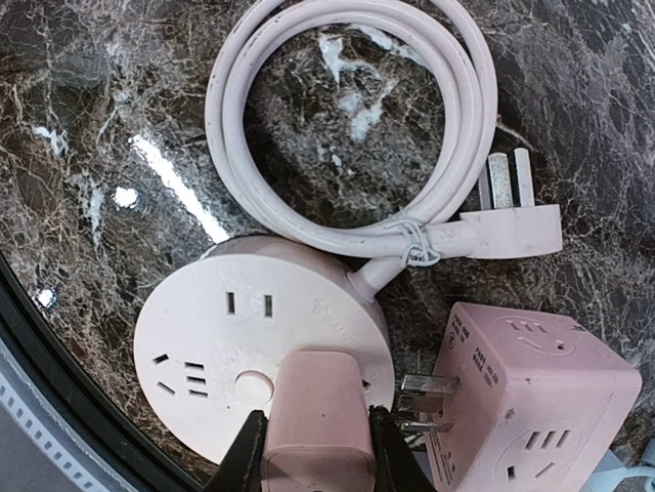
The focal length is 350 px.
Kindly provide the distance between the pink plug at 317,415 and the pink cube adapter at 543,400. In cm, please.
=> about 6 centimeters
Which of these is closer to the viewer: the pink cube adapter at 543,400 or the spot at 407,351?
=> the pink cube adapter at 543,400
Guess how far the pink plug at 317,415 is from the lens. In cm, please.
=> about 8 centimeters
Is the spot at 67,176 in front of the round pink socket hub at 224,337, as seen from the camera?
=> no
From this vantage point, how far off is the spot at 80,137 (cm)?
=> about 13 centimeters
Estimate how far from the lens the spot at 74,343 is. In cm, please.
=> about 16 centimeters
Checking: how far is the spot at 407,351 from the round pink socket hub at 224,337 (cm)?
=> about 8 centimeters
